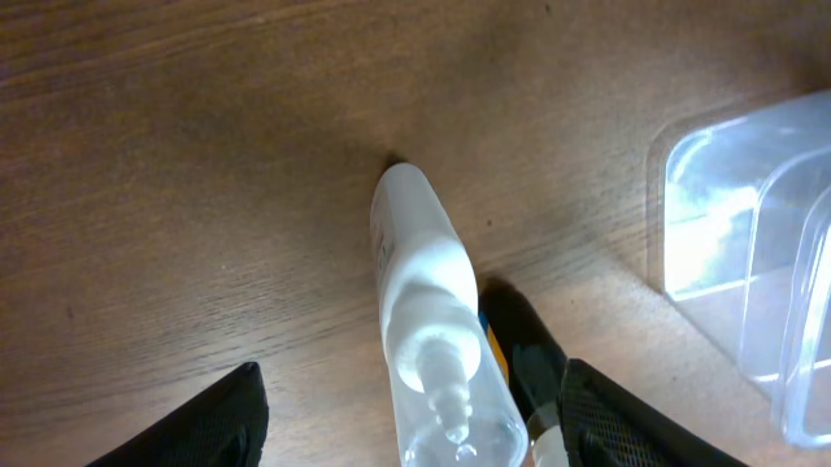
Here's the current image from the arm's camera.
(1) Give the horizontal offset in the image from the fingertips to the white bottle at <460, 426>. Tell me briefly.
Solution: 0.011 m to the right or so.
